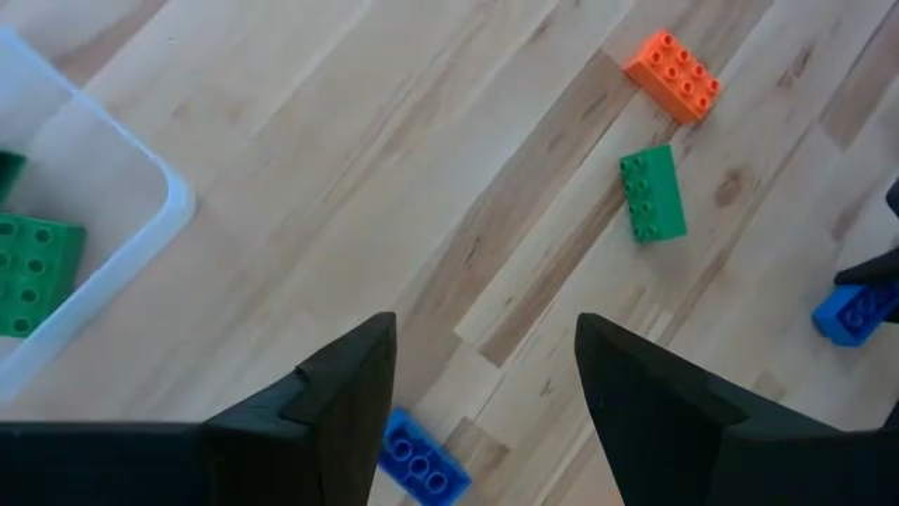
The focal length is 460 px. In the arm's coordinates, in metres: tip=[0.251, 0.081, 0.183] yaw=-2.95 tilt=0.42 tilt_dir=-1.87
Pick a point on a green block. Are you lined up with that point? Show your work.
Green block: pixel (35, 274)
Spot straight below the gripper: (408, 292)
Error right in the picture ~ -0.200 m
Error up in the picture ~ 0.013 m
Picture right, in the arm's axes = (cos(yaw), sin(yaw)) = (cos(-2.95), sin(-2.95)) = (-0.982, -0.190)
Picture up, in the arm's axes = (-sin(yaw), cos(yaw)) = (0.190, -0.982)
Move = error right * picture right + error up * picture up = -0.200 * (-0.982, -0.190) + 0.013 * (0.190, -0.982) = (0.199, 0.025) m
Goal = tip + move = (0.251, 0.081) + (0.199, 0.025) = (0.450, 0.106) m
Length of the move = sqrt(0.199**2 + 0.025**2) = 0.201 m
Lined up (within 0.02 m)? 0.201 >= 0.02, so no
